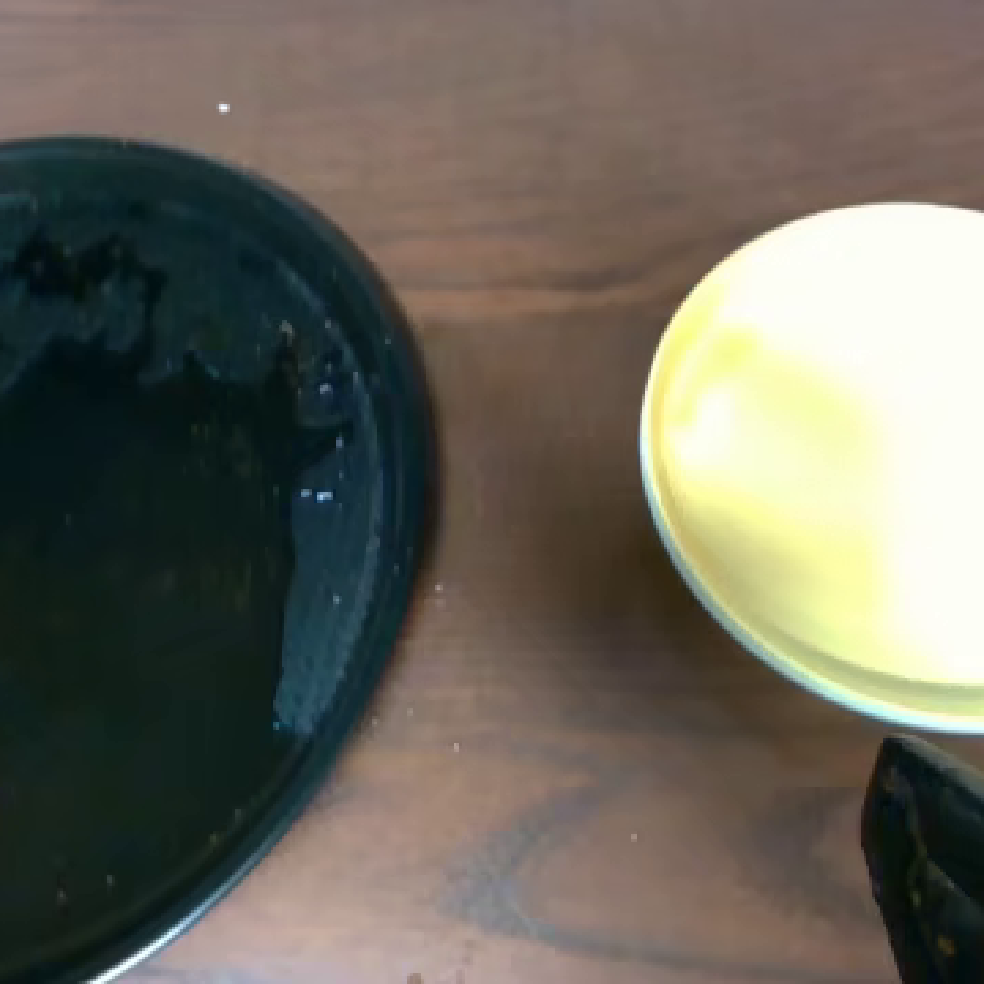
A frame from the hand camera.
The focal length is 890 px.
(1) Looking at the image, does the plate at (97, 630) sit to the right of the end effector?
Solution: nope
